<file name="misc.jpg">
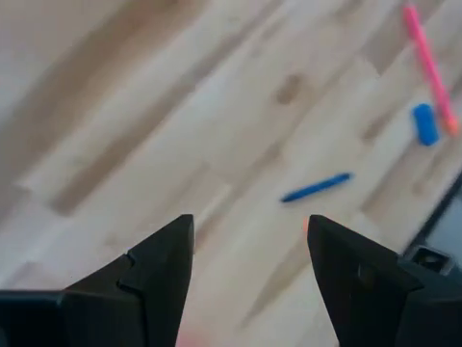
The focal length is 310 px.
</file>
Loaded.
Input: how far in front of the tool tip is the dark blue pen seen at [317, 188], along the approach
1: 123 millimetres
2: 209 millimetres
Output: 2
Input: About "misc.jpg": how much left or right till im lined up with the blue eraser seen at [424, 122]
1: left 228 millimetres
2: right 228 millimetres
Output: 2
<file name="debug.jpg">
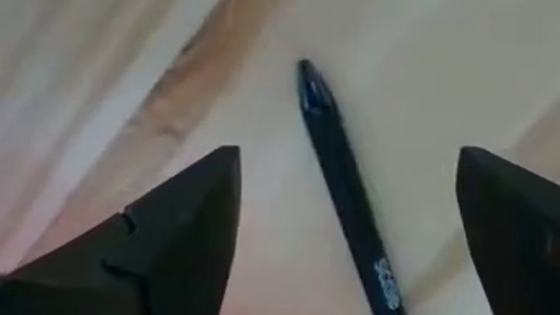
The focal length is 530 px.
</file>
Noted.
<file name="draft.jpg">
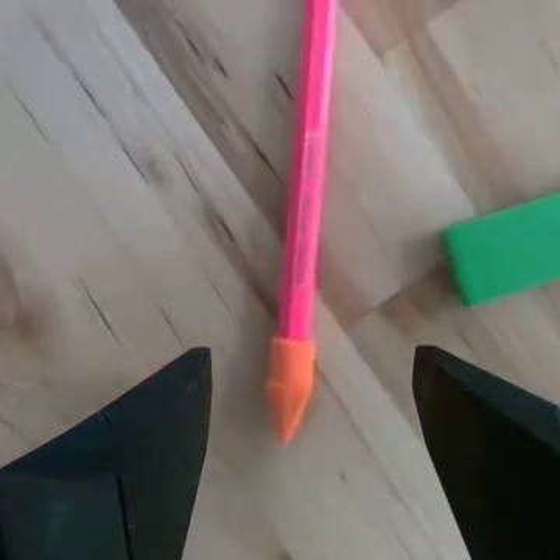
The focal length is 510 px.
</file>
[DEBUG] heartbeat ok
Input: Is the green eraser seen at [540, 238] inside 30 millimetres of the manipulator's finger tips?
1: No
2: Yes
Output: 1
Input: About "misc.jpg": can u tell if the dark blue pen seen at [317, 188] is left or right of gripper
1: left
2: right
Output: 2
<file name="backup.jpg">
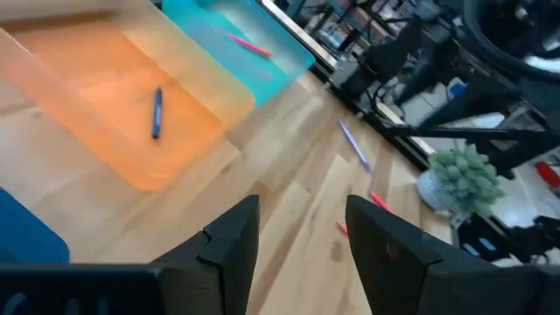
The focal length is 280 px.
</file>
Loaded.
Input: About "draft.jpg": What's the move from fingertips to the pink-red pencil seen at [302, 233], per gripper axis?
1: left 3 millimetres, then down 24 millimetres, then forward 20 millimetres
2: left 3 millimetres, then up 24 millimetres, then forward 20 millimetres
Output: 2
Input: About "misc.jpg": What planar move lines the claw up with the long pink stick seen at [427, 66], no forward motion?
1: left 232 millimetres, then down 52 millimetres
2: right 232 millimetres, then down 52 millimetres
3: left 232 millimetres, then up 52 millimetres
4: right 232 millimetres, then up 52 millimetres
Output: 4
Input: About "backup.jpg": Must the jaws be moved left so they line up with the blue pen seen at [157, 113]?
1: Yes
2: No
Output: 1
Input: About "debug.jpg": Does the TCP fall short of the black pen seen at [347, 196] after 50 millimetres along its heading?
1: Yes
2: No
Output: 2
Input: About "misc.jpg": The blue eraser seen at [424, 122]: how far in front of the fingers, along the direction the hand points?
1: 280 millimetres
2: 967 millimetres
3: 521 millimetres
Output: 1
